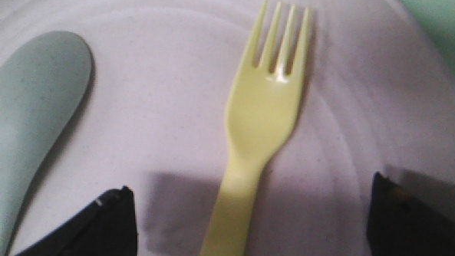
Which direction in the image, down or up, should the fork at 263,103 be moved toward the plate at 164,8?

up

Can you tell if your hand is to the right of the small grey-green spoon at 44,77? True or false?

True

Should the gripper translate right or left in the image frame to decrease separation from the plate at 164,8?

left

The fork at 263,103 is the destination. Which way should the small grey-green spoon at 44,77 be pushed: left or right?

right

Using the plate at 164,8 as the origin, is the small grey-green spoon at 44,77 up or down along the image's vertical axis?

down

